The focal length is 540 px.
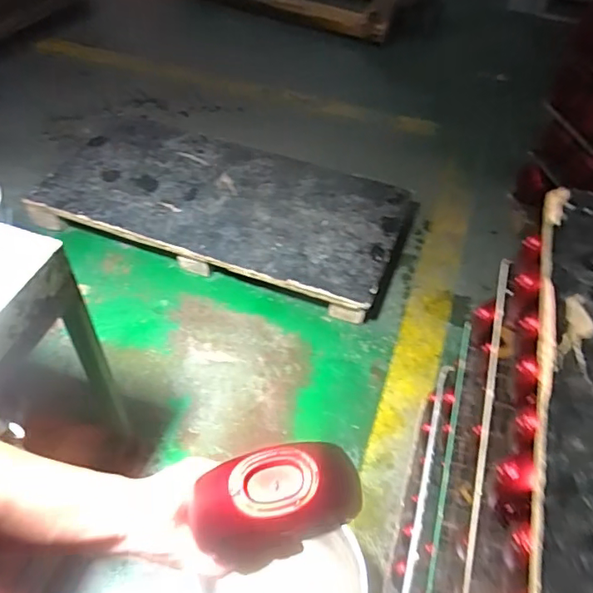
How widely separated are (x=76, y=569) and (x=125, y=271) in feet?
3.063

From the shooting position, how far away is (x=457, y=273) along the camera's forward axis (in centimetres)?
185.6

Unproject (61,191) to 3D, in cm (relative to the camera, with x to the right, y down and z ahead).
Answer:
(-79.1, -35.1, 182.9)

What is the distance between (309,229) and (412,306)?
419 mm

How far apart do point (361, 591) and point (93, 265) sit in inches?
50.91

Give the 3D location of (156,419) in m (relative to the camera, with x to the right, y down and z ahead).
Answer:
(-0.392, 0.345, 1.474)

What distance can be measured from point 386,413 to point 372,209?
2.412 feet

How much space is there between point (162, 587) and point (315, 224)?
1154mm

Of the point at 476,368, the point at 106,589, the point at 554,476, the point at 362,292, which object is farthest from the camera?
the point at 362,292

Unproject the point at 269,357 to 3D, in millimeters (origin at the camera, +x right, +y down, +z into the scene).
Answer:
(-82, 181, 1581)

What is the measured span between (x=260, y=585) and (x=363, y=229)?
1132 mm

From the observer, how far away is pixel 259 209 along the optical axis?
1.817 m

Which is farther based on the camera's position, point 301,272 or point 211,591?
point 301,272

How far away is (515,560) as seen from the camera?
1.859 feet

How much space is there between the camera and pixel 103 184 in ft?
6.118

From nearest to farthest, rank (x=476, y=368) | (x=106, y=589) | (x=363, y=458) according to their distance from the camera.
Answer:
(x=476, y=368)
(x=106, y=589)
(x=363, y=458)

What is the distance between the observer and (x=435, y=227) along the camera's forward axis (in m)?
1.992

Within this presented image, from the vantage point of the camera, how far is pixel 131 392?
1504mm

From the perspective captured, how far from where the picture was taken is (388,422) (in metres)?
1.446

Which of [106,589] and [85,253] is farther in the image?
[85,253]

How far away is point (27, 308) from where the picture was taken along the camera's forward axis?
80.8 cm

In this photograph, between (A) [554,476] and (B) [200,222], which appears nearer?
(A) [554,476]

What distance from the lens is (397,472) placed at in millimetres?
1352
